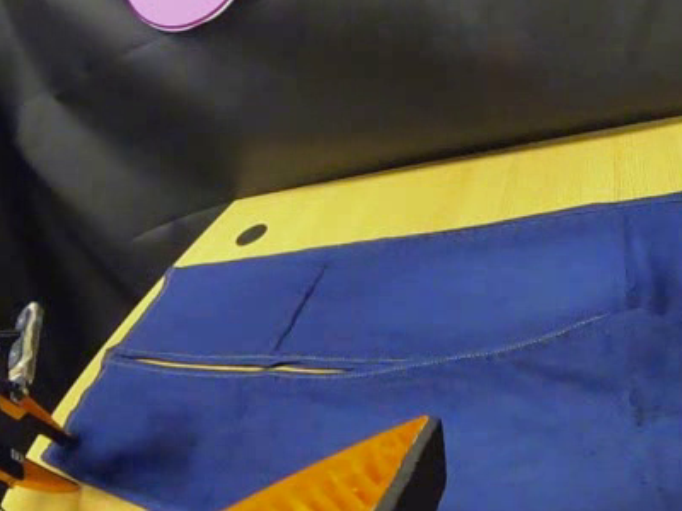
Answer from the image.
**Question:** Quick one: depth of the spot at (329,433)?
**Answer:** ~16.0in

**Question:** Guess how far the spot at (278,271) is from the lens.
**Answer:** ~25.5in

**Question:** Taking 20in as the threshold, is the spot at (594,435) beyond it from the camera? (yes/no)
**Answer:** no

